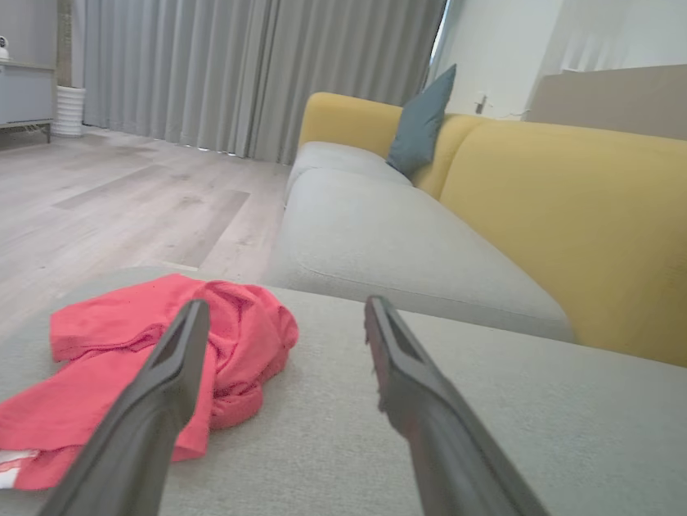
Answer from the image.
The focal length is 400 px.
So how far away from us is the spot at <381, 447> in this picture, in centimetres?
29.5 centimetres

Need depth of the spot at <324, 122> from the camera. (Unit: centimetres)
287.0 centimetres

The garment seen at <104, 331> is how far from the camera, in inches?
11.3 inches

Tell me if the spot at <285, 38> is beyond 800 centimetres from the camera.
no

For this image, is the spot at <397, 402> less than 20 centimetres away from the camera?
yes

